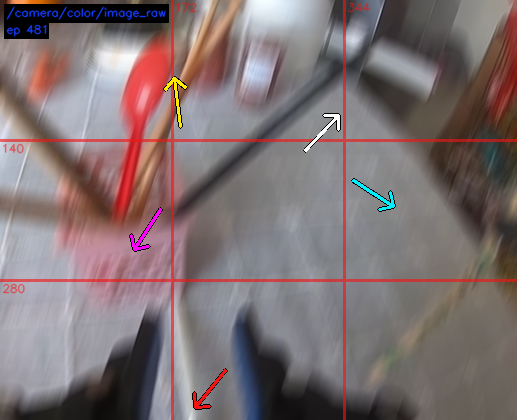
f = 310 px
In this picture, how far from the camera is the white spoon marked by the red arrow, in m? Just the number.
0.181

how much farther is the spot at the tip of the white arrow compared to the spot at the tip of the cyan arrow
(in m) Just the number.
0.105

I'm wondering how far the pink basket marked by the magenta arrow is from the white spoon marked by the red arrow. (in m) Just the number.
0.117

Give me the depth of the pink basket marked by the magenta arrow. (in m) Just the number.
0.169

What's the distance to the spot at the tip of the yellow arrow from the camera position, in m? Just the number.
0.445

